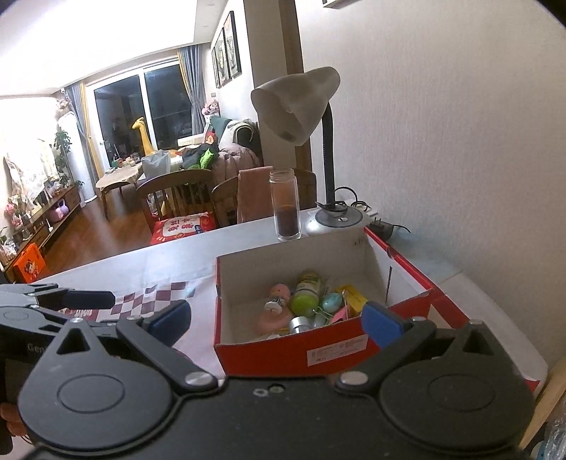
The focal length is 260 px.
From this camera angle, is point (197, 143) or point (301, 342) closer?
point (301, 342)

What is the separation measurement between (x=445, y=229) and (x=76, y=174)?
16.298 ft

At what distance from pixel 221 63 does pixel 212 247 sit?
10.072ft

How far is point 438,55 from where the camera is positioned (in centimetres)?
39.5

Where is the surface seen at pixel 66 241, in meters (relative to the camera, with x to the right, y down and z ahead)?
(-2.685, -0.003, 2.601)

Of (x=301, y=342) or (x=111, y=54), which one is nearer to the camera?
(x=301, y=342)

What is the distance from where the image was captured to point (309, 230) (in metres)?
0.674

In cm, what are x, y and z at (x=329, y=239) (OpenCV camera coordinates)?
(9.6, -0.5, 47.5)

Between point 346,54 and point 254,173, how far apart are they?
600 millimetres

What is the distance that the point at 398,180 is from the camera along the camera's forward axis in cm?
69.9

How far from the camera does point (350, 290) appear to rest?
0.432m

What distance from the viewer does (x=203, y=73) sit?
3804 millimetres

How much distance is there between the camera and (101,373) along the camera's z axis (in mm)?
49

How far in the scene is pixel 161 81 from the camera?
3.660 meters

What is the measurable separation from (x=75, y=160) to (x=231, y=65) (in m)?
3.212

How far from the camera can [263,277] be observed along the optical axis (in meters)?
0.479

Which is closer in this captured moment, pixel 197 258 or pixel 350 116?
pixel 197 258
